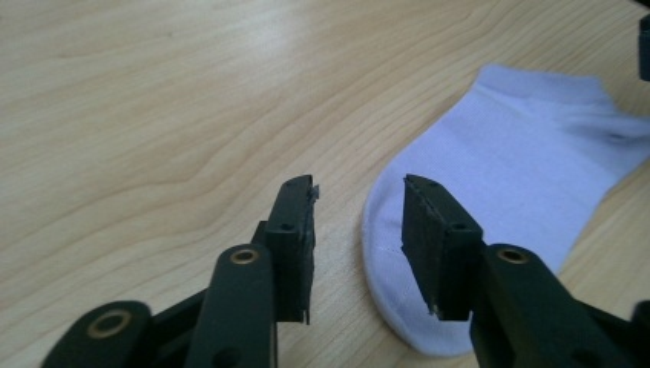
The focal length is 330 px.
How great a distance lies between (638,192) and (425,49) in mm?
134

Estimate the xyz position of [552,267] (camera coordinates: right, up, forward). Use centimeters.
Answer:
(9.5, -3.5, 13.8)

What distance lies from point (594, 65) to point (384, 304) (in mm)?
213

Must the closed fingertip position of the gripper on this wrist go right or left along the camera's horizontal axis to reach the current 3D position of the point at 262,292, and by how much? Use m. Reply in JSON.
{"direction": "left", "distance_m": 0.021}

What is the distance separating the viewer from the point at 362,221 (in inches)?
5.62

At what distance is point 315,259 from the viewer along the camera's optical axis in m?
0.133

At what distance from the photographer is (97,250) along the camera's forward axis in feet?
0.421

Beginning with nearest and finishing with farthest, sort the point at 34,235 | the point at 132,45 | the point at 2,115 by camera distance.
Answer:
1. the point at 34,235
2. the point at 2,115
3. the point at 132,45

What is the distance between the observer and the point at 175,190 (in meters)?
0.144

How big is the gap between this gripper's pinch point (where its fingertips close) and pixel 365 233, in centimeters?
2.7

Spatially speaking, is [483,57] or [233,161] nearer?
[233,161]

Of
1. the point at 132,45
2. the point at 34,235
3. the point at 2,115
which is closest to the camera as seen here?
the point at 34,235

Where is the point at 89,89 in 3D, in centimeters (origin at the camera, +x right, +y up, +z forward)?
(-12.0, 4.8, 16.8)

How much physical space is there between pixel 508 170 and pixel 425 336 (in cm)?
9.2

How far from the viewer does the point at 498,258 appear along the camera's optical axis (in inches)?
2.70

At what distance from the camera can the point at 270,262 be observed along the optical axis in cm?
6.9

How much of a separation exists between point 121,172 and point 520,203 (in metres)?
0.181

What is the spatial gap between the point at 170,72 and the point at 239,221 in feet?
0.321

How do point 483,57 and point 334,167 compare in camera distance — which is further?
point 483,57

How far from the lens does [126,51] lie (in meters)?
0.184

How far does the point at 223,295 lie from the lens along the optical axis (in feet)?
0.197

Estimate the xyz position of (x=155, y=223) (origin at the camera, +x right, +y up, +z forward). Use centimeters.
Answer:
(-6.9, -1.6, 13.6)

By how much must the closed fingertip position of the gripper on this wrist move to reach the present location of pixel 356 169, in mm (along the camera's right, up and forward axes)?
(5, 14, 43)

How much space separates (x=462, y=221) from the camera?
76 millimetres

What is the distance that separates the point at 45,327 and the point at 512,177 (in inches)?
7.88

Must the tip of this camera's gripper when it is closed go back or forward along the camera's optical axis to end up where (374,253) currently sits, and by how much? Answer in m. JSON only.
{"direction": "forward", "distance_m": 0.020}

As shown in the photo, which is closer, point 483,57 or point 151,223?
point 151,223
